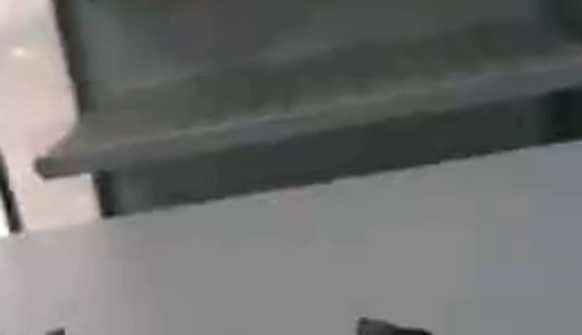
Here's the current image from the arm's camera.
Operator: the depth at the spot at (459,291) in m?
Robot: 0.42 m
Operator: If you stretched a string from the spot at (517,324) straight to the spot at (124,43), how long would it be in m?
Robot: 1.24 m
Operator: Under 0.55 m from the camera, the spot at (324,113)? Write 1 for yes and 0 for no.
Robot: 0
Operator: Find the depth of the spot at (243,23). Use m.
Robot: 1.47 m
Operator: Distance from the spot at (324,113) to the spot at (149,120) in m?
Robot: 0.32 m
